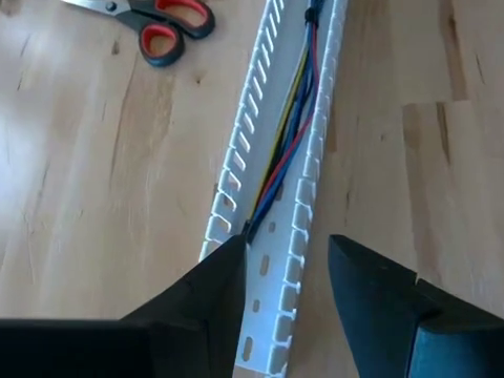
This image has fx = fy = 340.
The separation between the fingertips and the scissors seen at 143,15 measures 30.3 cm.
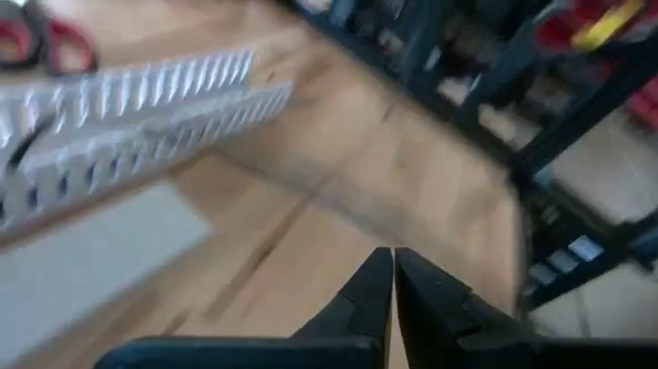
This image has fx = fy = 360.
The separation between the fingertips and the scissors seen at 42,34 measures 32.5 cm.
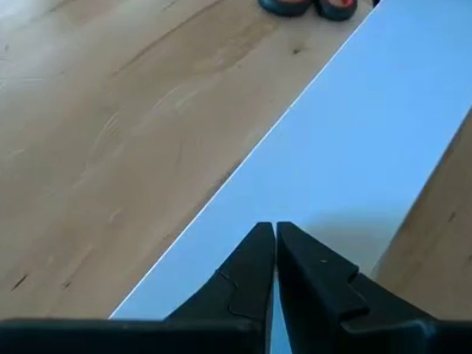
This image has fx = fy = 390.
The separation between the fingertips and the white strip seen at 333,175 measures 2.8 cm.
